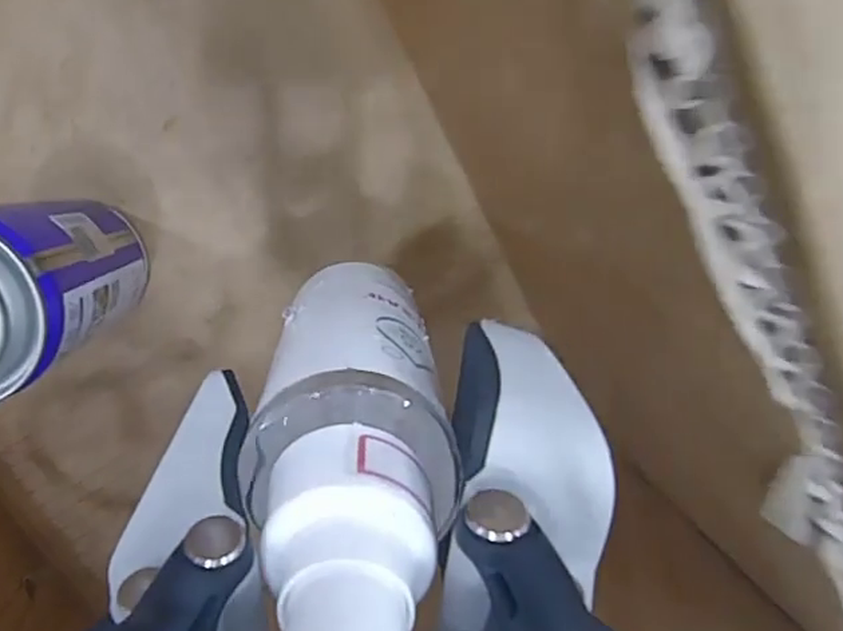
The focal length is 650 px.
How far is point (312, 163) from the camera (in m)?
0.227
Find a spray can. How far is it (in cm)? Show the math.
Location: (349, 463)
Edges: (257, 524), (458, 493)
Span in the image = √((458 - 257)² + (524 - 493)²) = 203 px
Physical span ≈ 3.0 cm
Depth = focal length × physical span / span in the image = 650 × 3.0 / 203 = 9.6 cm
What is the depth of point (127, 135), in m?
0.220
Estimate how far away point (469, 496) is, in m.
0.096
